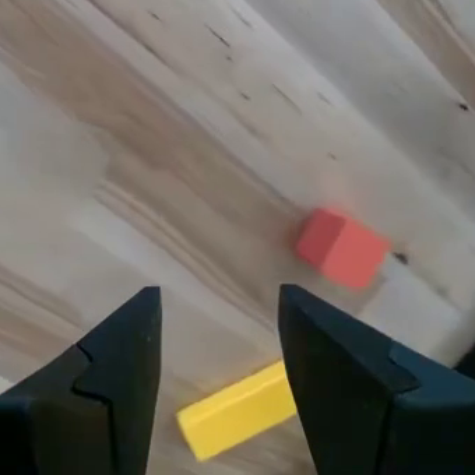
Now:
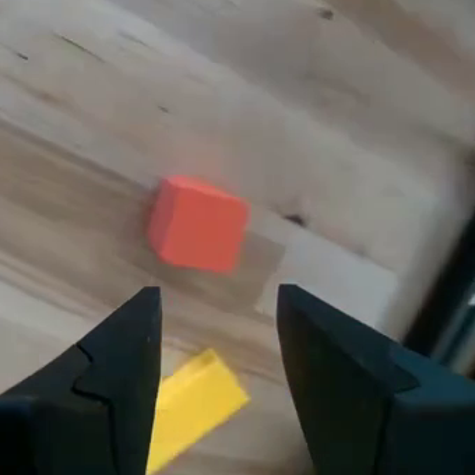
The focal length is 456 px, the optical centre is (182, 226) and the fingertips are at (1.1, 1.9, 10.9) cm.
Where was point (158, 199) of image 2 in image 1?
[311, 222]
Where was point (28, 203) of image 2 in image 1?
[216, 206]
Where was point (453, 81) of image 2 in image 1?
out of view
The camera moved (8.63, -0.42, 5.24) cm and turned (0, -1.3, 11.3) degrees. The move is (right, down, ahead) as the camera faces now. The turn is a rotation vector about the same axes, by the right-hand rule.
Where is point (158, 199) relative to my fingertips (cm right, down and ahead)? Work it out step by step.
In image 1: (311, 222)
Lens distortion: small
Corrected for the turn = (311, 222) rotated by (0, 1.3, -11.3) degrees = (319, 196)
Parallax in x = 319 - 158 = 161 px
Pixels from centre = 319 - 182 = 137 px
Depth = (focal length · move right - pixels from centre · move ahead) / parallax = (456 · 8.63 - 137 · 5.24) / 161 = (3935.28 - 717.88) / 161 = 3217.4 / 161 = 20.0 cm
Right of the camera = (x - centre x) · depth / focal length = (158 - 182) · 20.0 / 456 = -1.1 cm
Down from the camera = (y - centre y) · depth / focal length = (199 - 226) · 20.0 / 456 = -1.2 cm
From the fingertips = (right, down, depth) - fingertips = (-1.1, -1.2, 20.0) - (1.1, 1.9, 10.9) = (-2.2, -3.1, 9.1) cm
If I closed now, would that point be between the fingertips? no
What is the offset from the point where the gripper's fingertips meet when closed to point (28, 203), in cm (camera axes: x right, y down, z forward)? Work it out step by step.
In image 1: (216, 206)
Lens distortion: small
Corrected for the turn = (216, 206) rotated by (0, 1.3, -11.3) degrees = (222, 199)
Parallax in x = 222 - 28 = 194 px
Pixels from centre = 222 - 182 = 40 px
Depth = (focal length · move right - pixels from centre · move ahead) / parallax = (456 · 8.63 - 40 · 5.24) / 194 = (3935.28 - 209.6) / 194 = 3725.68 / 194 = 19.2 cm
Right of the camera = (x - centre x) · depth / focal length = (28 - 182) · 19.2 / 456 = -6.5 cm
Down from the camera = (y - centre y) · depth / focal length = (203 - 226) · 19.2 / 456 = -1.0 cm
From the fingertips = (right, down, depth) - fingertips = (-6.5, -1.0, 19.2) - (1.1, 1.9, 10.9) = (-7.6, -2.9, 8.3) cm
If I closed now, would that point be between the fingertips? no
